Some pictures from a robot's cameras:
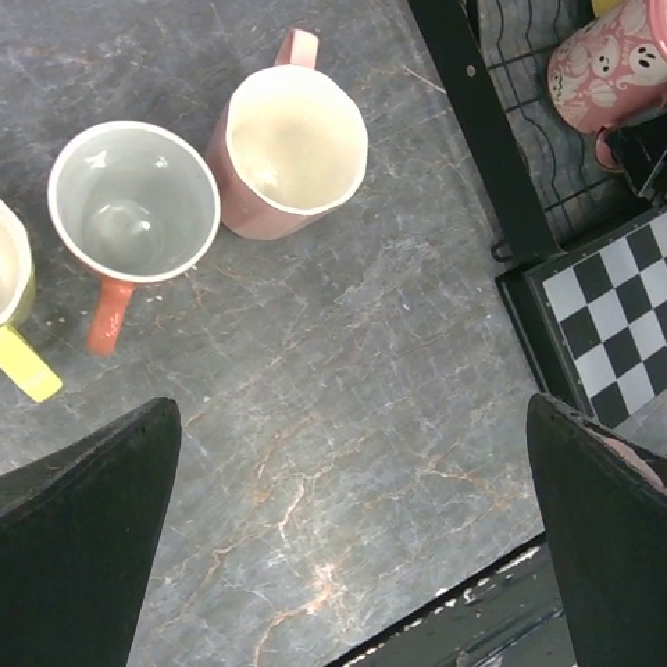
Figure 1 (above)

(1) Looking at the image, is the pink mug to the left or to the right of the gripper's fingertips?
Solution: right
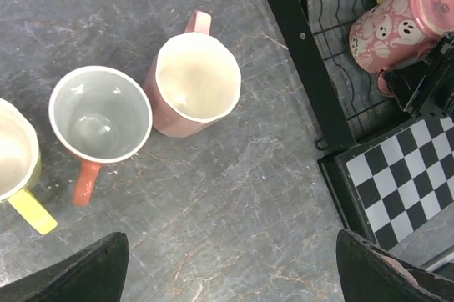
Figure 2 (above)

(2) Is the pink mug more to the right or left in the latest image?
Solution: right
